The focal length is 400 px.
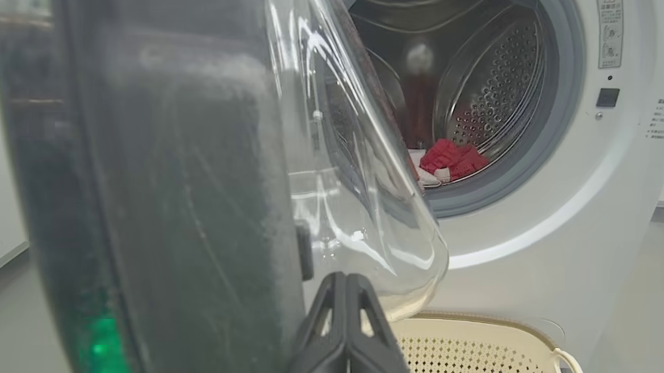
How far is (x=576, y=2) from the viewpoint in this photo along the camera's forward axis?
43.2 centimetres

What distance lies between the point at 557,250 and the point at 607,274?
0.279ft

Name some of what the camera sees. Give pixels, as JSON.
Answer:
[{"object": "drum", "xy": [502, 84]}]

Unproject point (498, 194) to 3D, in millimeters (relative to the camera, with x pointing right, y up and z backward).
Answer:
(223, -11, -523)

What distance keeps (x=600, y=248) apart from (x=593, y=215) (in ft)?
0.186

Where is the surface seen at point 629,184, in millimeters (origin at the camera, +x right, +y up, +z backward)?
(367, 4, -474)

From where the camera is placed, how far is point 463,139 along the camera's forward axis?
1.946 ft

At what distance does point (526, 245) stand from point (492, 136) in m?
0.160

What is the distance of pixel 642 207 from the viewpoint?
0.484 meters

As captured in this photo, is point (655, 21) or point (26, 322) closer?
point (655, 21)

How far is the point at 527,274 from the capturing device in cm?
55.6

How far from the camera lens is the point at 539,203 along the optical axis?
1.678ft

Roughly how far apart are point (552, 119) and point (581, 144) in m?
0.050

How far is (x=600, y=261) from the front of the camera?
1.725 feet

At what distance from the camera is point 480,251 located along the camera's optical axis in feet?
1.803

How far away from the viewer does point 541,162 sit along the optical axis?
1.626ft
